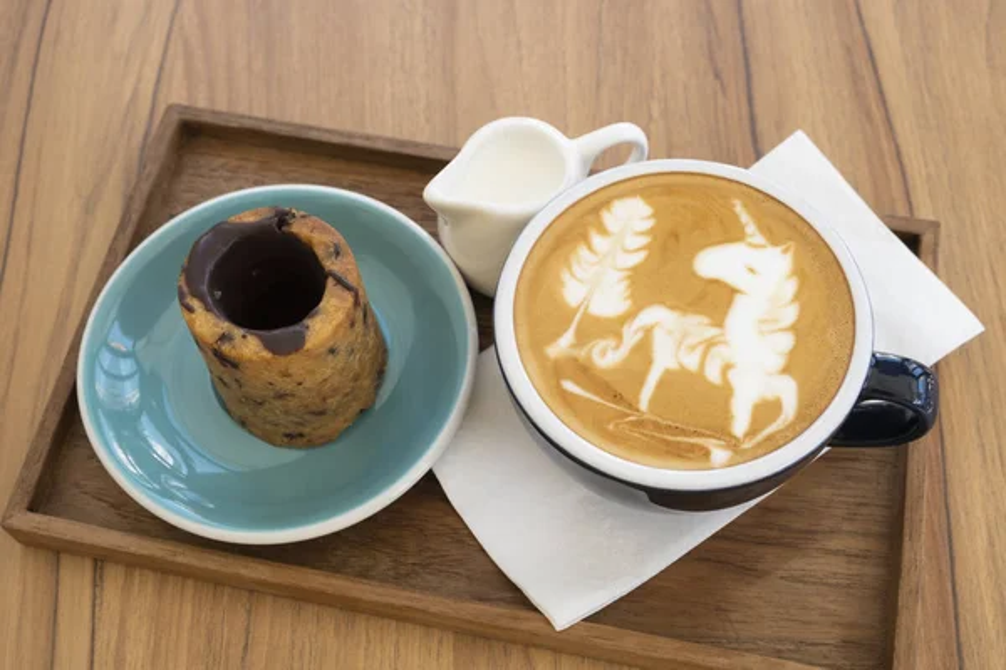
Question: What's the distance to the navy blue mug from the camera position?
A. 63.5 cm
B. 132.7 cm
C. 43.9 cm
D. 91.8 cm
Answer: C

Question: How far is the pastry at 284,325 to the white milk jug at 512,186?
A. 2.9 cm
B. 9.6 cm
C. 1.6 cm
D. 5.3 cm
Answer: B

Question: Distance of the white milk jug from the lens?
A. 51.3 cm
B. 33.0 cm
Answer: A

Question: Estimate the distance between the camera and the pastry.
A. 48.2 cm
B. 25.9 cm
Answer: A

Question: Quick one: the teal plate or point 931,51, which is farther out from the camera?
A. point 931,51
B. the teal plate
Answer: A

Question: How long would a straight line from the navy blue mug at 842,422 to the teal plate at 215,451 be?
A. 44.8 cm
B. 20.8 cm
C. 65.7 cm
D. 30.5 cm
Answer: B

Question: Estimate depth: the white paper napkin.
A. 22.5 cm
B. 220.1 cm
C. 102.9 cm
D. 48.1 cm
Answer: D

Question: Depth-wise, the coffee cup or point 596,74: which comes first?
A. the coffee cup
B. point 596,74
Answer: A

